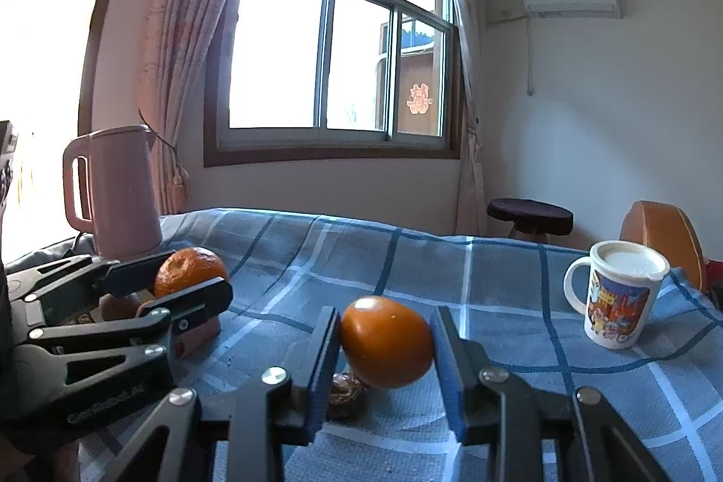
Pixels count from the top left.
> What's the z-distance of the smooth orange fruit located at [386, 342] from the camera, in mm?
The camera is 103mm from the smooth orange fruit located at [386, 342].
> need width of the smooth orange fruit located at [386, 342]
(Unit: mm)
About 32mm.
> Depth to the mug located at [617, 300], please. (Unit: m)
I'd say 0.242m.
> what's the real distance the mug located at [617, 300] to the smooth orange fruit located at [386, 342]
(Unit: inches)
Around 10.6in, point to point.
